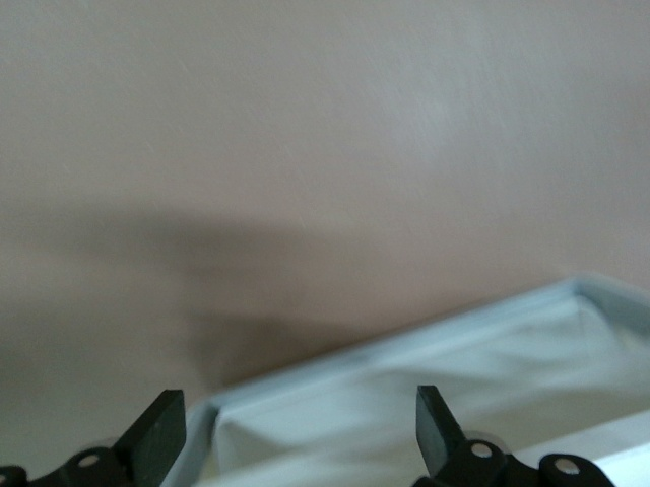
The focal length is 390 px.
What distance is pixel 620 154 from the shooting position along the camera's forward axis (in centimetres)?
24.3

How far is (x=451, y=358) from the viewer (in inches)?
9.73

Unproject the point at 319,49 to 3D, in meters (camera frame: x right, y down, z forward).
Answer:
(-0.005, -0.116, 0.228)

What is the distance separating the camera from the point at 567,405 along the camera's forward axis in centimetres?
22.1

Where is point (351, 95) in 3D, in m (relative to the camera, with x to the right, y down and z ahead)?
(0.014, -0.091, 0.234)

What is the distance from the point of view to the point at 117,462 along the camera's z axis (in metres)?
0.103

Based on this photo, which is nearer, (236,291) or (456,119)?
(456,119)

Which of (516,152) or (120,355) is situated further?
(120,355)

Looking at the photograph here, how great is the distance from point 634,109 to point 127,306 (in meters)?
0.346

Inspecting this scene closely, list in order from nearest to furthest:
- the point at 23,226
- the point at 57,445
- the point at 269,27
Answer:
the point at 269,27 < the point at 23,226 < the point at 57,445

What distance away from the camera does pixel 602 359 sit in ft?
0.759

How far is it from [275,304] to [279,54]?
0.512 feet

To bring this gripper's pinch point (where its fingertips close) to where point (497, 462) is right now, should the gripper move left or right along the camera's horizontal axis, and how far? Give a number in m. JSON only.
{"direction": "right", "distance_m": 0.053}

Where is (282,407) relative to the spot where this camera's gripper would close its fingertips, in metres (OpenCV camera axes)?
(-0.019, 0.042, 0.092)

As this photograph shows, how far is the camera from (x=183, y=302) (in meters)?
0.265

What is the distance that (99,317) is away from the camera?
267 millimetres

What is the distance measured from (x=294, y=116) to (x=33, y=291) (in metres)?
0.210

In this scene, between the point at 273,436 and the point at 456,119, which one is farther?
the point at 273,436

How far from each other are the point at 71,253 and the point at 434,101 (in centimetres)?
25.0

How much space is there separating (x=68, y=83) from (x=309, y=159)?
0.150 metres

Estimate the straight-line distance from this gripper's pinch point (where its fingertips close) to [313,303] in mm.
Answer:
104

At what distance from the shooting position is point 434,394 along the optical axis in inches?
5.48

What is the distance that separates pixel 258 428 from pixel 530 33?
29.5cm

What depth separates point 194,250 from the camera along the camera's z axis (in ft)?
0.840

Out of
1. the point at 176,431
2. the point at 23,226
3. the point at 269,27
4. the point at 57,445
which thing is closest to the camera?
the point at 176,431

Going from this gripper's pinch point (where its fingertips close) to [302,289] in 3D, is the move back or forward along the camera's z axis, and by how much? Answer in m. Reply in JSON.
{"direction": "forward", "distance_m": 0.098}

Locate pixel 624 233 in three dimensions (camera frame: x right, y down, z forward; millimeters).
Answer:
(193, -9, 254)
